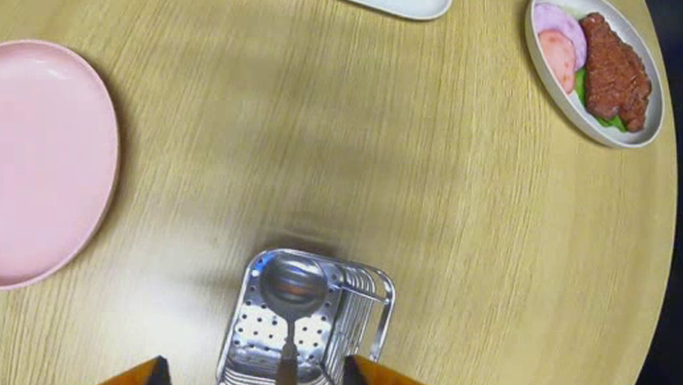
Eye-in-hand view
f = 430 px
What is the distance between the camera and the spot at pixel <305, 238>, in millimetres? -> 300
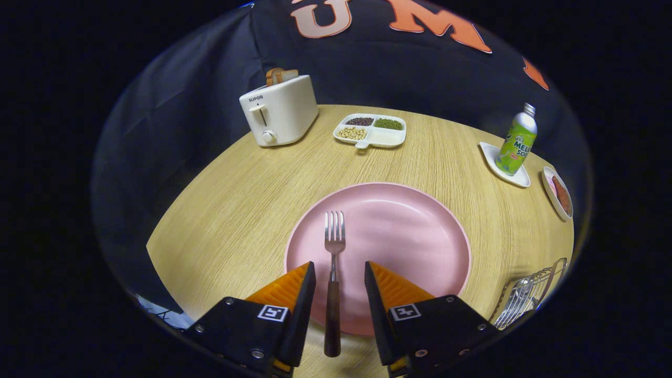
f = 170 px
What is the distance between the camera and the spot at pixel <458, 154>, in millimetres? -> 292
